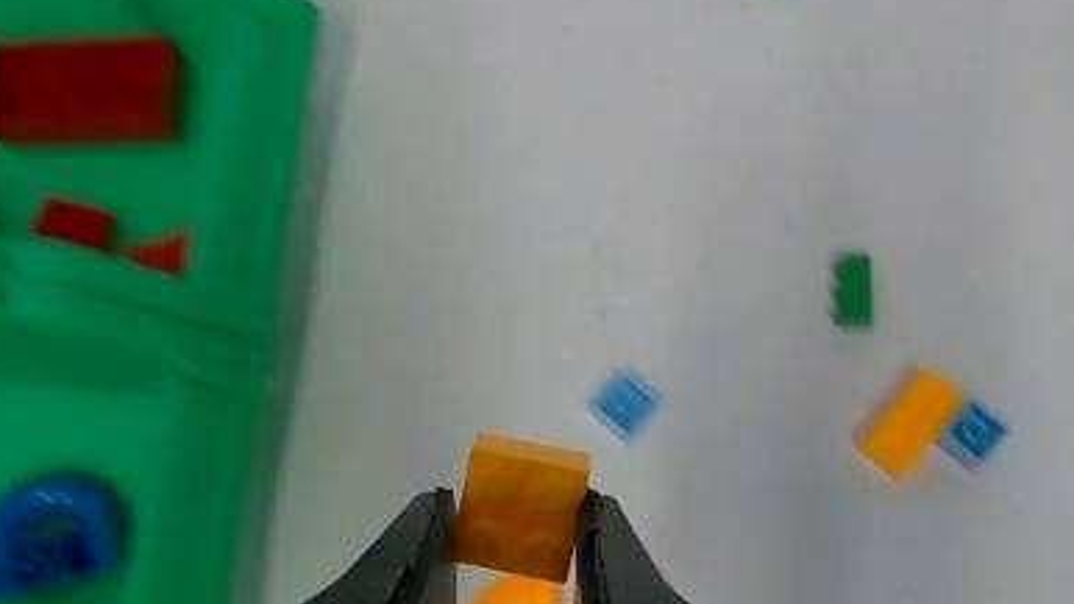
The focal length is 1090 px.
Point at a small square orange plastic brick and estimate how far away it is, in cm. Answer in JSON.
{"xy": [521, 485], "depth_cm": 14.3}
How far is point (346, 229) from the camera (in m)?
0.376
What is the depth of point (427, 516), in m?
0.133
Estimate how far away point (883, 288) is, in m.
0.357
